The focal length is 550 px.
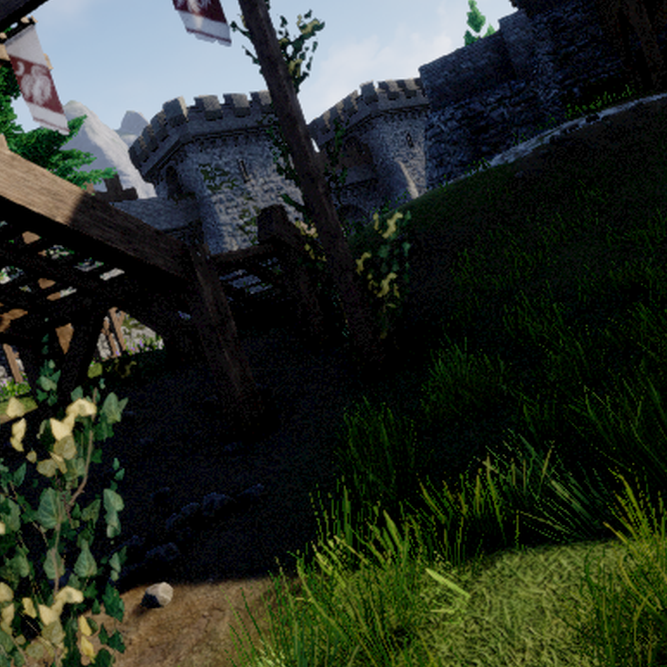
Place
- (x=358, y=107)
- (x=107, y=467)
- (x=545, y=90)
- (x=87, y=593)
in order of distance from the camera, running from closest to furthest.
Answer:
1. (x=87, y=593)
2. (x=107, y=467)
3. (x=545, y=90)
4. (x=358, y=107)

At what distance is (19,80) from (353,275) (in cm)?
755

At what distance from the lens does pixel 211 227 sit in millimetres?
42412

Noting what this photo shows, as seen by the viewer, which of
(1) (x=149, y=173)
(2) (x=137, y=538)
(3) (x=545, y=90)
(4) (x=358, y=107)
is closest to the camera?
(2) (x=137, y=538)

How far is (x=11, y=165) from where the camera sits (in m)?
5.19

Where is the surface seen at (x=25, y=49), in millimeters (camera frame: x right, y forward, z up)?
(-5629, 9872, 5278)

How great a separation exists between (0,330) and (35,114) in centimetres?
463

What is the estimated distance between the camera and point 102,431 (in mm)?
2697

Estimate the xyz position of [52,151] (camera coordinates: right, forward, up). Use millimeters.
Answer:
(-6664, 13166, 4464)

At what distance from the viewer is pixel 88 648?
2.92 meters

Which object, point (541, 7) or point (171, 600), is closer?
point (171, 600)

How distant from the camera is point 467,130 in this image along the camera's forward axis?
62.8 feet

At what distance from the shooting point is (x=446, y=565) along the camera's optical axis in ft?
10.7

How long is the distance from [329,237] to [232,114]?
39610 millimetres

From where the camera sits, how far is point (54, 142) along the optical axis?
1319 cm

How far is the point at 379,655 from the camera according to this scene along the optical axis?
2.85 m

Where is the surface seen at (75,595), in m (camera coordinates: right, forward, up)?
(-1.19, 2.86, -1.18)

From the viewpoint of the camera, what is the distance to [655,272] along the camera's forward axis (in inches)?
273

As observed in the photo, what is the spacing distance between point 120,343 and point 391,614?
30681 mm

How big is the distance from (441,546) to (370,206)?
53591mm

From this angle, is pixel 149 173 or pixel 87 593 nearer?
pixel 87 593

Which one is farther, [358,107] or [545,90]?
[358,107]

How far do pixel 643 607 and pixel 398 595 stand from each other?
3.91 feet
